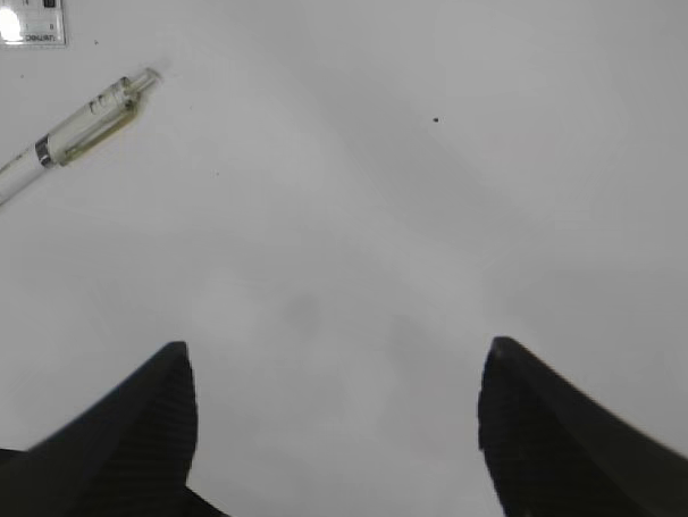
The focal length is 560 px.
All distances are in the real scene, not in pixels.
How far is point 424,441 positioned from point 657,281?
13.1 cm

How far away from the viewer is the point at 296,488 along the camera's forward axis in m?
0.285

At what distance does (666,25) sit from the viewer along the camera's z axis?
9.08 inches

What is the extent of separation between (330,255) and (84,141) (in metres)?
0.121

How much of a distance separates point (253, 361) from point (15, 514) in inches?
8.23

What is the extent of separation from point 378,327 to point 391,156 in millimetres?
80

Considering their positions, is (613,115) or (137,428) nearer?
(137,428)

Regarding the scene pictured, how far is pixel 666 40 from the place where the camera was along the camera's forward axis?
0.761ft

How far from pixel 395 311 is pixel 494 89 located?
0.109m

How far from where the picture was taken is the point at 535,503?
0.094 metres

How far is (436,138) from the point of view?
0.245 metres

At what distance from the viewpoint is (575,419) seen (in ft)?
0.281

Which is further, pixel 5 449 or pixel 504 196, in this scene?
pixel 5 449

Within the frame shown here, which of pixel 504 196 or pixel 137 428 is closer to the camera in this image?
pixel 137 428

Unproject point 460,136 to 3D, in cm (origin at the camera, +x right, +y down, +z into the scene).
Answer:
(5.1, -5.4, 24.4)

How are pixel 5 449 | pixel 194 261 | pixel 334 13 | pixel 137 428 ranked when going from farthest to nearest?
pixel 5 449
pixel 194 261
pixel 334 13
pixel 137 428

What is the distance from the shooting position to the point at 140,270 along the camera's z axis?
10.40 inches

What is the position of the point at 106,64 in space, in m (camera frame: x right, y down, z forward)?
(-0.105, -0.086, 0.244)

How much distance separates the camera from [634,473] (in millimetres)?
72

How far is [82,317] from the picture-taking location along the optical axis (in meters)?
0.270

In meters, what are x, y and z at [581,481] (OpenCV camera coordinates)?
(0.032, 0.030, 0.076)

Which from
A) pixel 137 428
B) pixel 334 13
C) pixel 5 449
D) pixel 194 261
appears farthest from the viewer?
pixel 5 449

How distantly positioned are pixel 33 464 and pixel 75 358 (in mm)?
220
